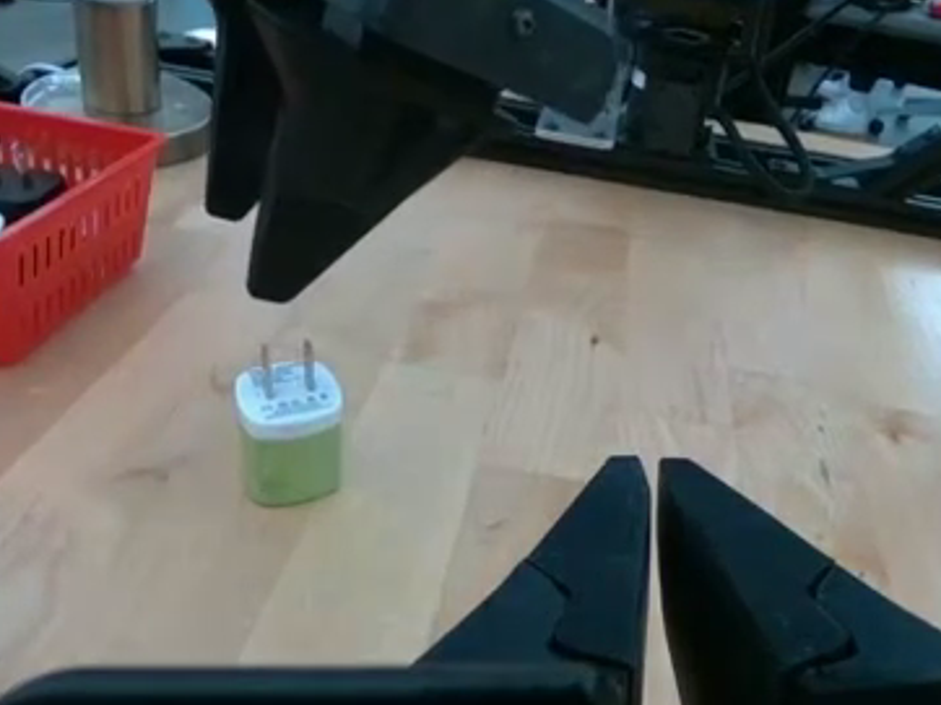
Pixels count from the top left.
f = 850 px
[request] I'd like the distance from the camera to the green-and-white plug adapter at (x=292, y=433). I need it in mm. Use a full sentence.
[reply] From where the picture was taken, the green-and-white plug adapter at (x=292, y=433) is about 248 mm away.
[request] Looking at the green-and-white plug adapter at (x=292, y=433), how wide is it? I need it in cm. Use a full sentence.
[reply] The width across the green-and-white plug adapter at (x=292, y=433) works out to 2.9 cm.
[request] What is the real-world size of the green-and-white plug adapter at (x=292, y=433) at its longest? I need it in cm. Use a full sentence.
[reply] Along its longest axis, the green-and-white plug adapter at (x=292, y=433) measures 4.5 cm.
